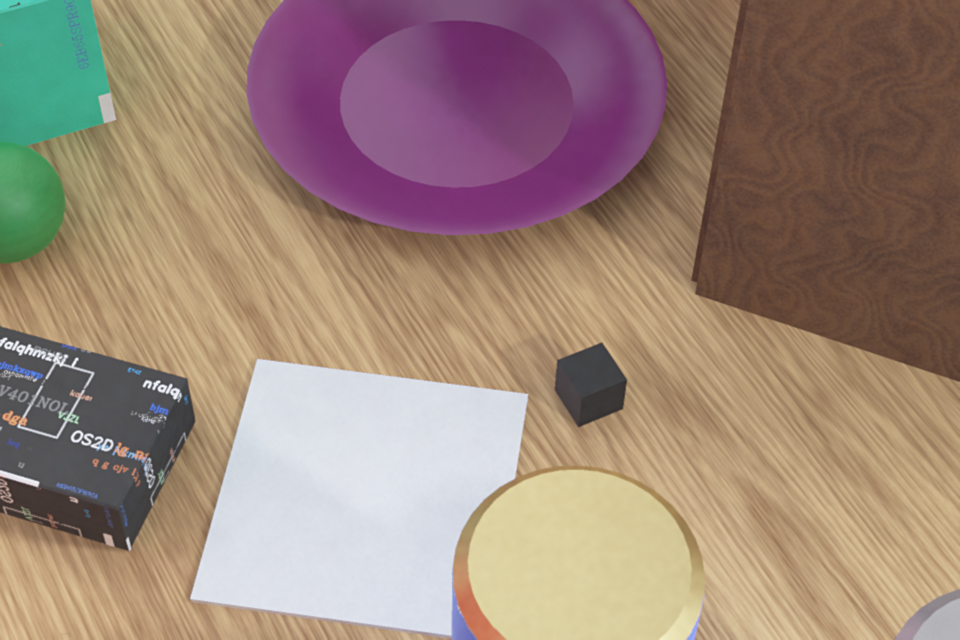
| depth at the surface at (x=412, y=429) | 24.6 inches |
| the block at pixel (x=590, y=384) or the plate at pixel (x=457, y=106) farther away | the plate |
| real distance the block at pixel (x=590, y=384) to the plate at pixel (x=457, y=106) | 6.2 inches |
